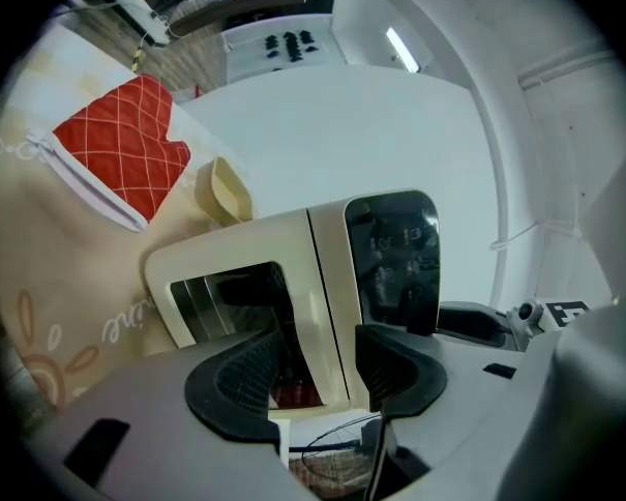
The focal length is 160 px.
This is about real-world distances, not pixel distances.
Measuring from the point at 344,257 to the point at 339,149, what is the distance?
60.0 cm

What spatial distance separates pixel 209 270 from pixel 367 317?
11.8cm

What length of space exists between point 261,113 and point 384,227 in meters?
0.727

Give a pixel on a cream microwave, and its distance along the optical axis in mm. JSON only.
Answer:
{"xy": [328, 288], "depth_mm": 99}

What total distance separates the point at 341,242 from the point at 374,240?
2.3 centimetres

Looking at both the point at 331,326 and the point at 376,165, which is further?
the point at 376,165

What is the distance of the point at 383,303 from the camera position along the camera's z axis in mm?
107

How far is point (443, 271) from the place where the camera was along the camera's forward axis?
0.662 metres

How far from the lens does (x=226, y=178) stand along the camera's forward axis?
0.306 metres

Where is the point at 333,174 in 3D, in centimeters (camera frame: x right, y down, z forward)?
(8.0, -29.6, 56.8)

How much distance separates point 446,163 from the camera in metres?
0.553

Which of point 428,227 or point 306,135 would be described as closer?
point 428,227

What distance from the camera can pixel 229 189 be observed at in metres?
0.336

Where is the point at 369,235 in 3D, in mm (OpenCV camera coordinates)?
(37, -10, 98)

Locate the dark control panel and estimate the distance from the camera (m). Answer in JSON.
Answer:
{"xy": [395, 257], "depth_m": 0.102}

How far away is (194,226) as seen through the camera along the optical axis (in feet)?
0.708

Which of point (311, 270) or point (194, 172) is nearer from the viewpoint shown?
point (311, 270)

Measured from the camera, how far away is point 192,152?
0.220m

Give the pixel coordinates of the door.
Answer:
(236, 305)

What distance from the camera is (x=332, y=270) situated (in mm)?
104
